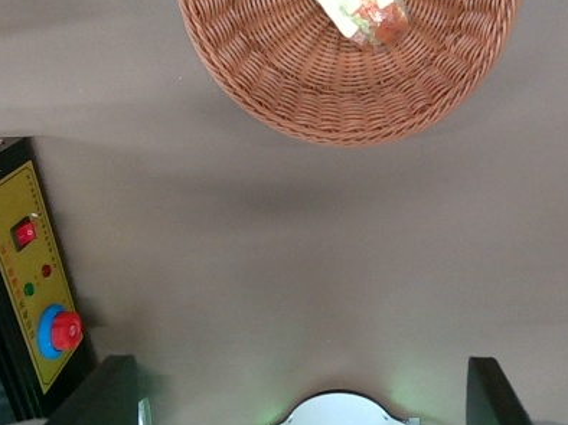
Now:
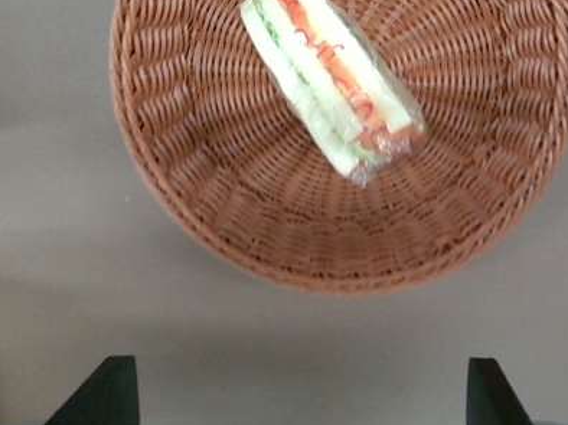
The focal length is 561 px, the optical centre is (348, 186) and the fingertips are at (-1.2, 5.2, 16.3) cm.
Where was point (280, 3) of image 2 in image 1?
out of view
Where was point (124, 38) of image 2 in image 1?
out of view
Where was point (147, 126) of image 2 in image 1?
[202, 14]
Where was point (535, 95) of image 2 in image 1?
out of view
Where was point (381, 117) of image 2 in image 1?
out of view
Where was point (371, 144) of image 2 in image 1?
[367, 15]
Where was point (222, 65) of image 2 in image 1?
out of view
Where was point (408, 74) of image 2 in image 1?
out of view
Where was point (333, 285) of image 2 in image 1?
[338, 138]
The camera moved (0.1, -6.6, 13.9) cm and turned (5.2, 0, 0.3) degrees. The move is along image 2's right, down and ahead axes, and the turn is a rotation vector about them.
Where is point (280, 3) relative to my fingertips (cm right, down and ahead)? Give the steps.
In image 1: out of view, so can't triangulate
Estimated depth: about 32.9 cm
Right of the camera = (x - centre x) * depth / focal length = (280 - 348) * 32.9 / 561 = -4.0 cm
Down from the camera = (y - centre y) * depth / focal length = (3 - 186) * 32.9 / 561 = -10.7 cm
From the fingertips = (right, down, depth) - fingertips = (-4.0, -10.7, 32.9) - (-1.2, 5.2, 16.3) = (-2.8, -15.9, 16.6) cm
Between the fingers? no
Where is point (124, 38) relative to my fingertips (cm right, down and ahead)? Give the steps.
In image 1: out of view, so can't triangulate
Estimated depth: about 33.6 cm
Right of the camera = (x - centre x) * depth / focal length = (124 - 348) * 33.6 / 561 = -13.4 cm
Down from the camera = (y - centre y) * depth / focal length = (38 - 186) * 33.6 / 561 = -8.9 cm
From the fingertips = (right, down, depth) - fingertips = (-13.4, -8.9, 33.6) - (-1.2, 5.2, 16.3) = (-12.2, -14.1, 17.3) cm
Between the fingers? no
